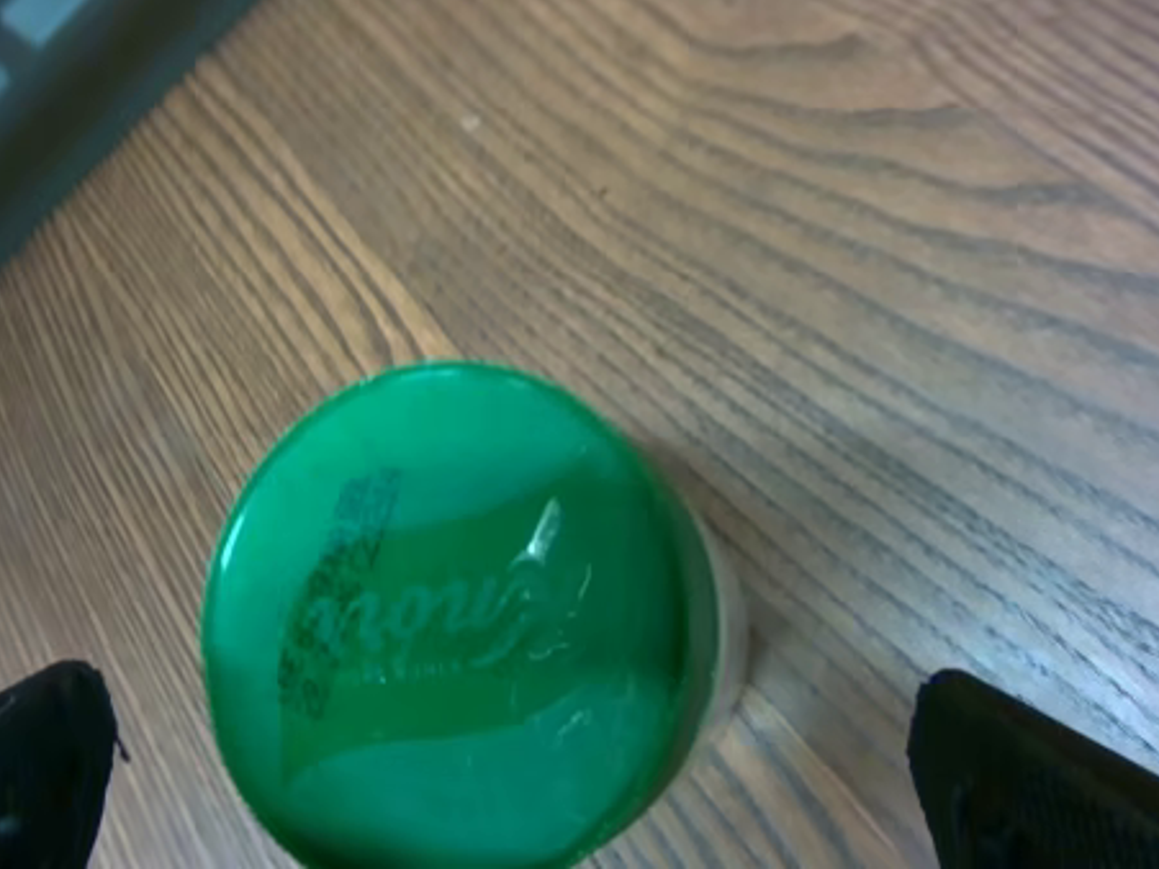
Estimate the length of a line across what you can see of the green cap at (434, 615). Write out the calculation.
Real size ~ 6.6 cm
Opposite edges: (204, 615), (715, 615)
Size in the image = 715 - 204 = 511 px
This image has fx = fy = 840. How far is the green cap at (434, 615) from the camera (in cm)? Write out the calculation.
Depth = focal length * real size / size in the image = 840 * 6.6 / 511 = 10.8 cm
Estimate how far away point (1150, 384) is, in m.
0.158
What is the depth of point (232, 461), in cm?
22.0
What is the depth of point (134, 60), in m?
0.249
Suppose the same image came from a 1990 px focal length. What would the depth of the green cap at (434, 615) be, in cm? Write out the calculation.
Depth = focal length * real size / size in the image = 1990 * 6.6 / 511 = 25.7 cm
